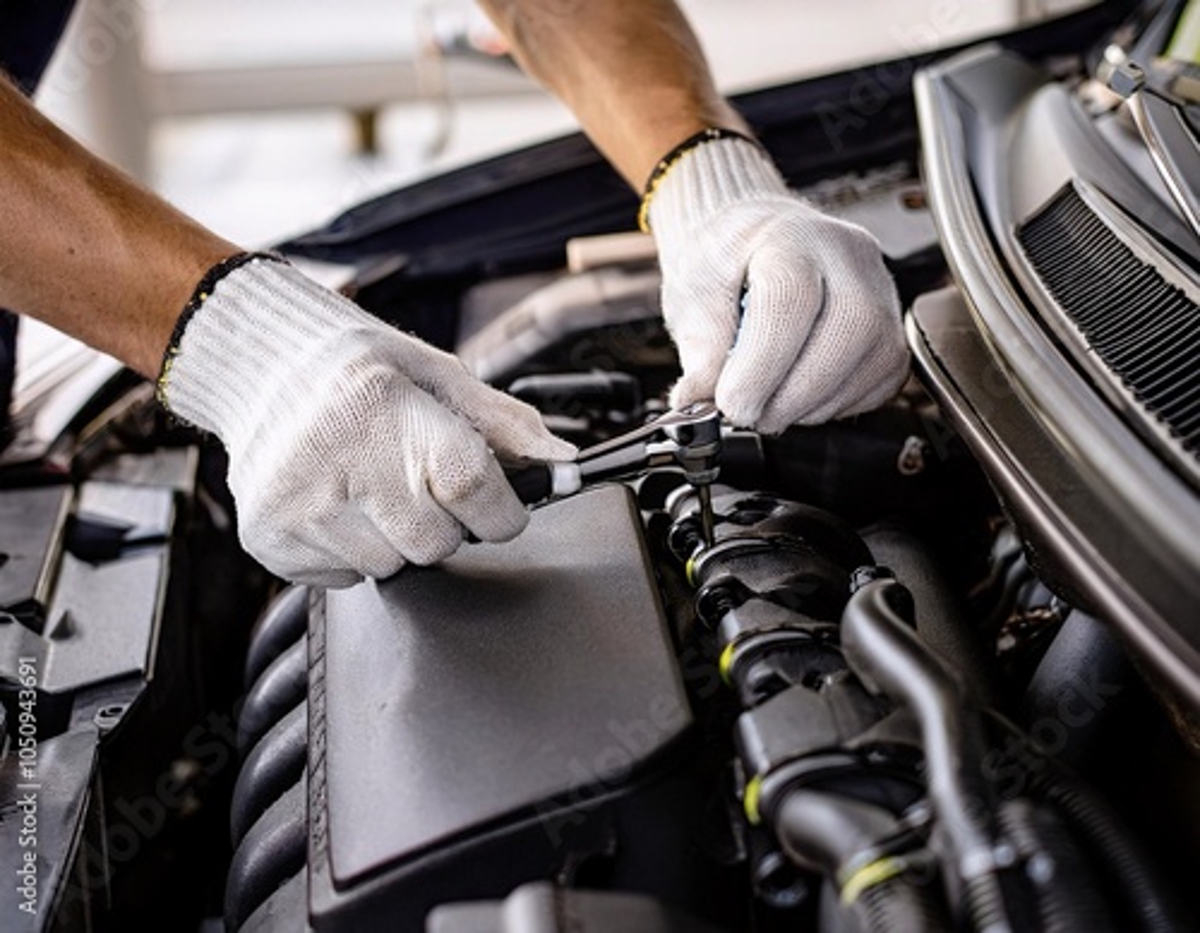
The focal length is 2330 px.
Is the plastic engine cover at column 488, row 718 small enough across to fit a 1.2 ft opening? Yes
